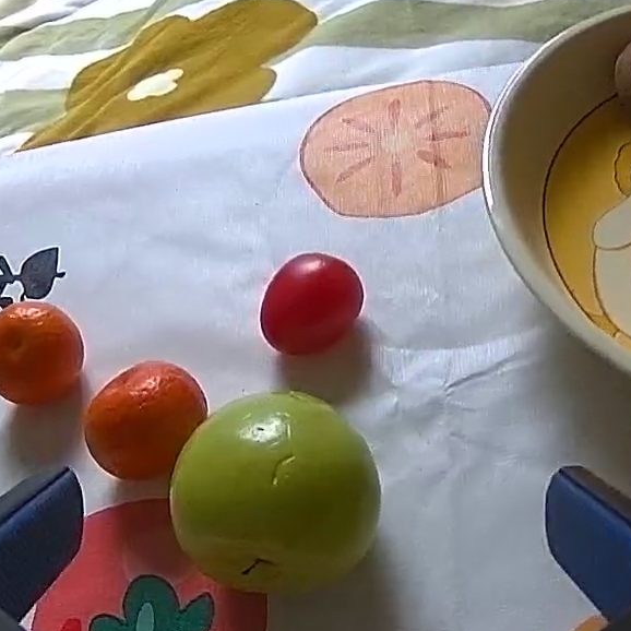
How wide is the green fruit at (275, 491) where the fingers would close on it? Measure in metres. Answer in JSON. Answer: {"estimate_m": 0.053}
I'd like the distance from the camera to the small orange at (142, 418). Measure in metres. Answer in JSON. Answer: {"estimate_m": 0.235}
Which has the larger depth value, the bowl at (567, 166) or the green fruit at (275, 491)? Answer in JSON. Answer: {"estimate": "bowl"}
